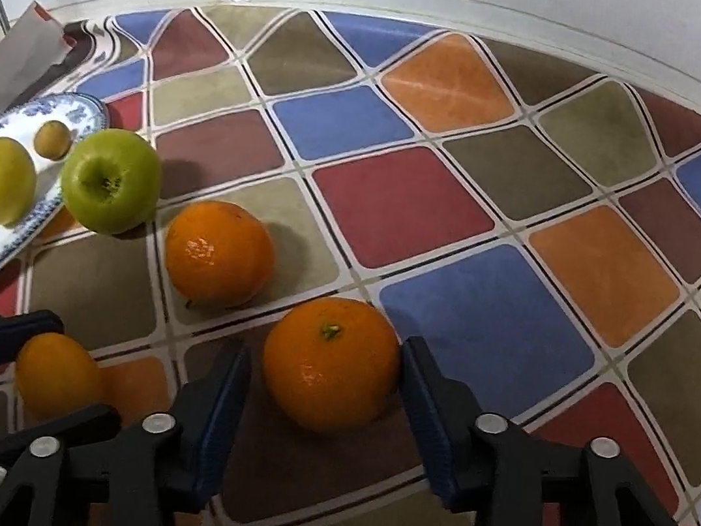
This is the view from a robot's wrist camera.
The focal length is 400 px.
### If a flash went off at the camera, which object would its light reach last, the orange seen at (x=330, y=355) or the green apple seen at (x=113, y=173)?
the green apple

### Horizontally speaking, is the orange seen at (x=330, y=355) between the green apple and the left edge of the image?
no

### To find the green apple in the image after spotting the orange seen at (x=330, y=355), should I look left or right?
left

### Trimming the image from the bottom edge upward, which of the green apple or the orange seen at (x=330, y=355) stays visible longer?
the green apple

